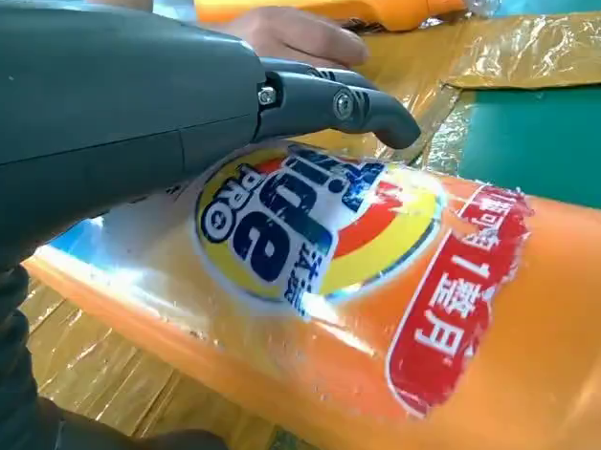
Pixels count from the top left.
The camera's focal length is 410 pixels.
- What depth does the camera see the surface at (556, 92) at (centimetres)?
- 24.4 cm.
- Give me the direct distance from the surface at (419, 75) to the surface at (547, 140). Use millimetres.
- Looks like 112 mm.
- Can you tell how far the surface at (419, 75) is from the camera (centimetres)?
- Somewhere near 29.7 cm.
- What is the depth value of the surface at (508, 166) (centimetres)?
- Looks like 21.2 cm.
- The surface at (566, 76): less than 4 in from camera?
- No.
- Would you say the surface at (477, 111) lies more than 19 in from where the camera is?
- No.
